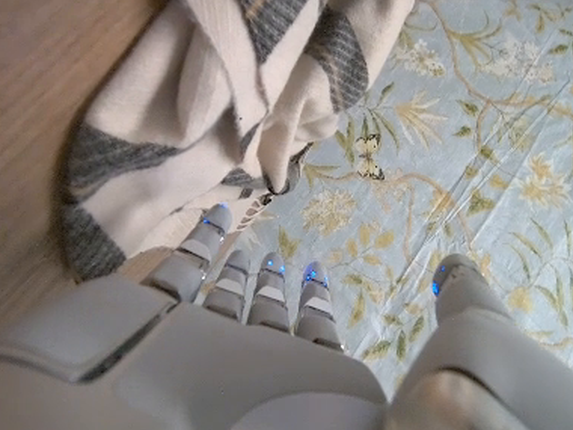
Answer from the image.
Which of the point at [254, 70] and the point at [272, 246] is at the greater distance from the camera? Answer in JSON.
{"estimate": "point at [272, 246]"}

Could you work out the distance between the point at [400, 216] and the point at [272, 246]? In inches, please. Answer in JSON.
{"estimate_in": 8.8}

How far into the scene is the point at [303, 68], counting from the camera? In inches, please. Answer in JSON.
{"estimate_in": 11.1}

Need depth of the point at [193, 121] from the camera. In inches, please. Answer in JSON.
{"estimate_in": 6.5}

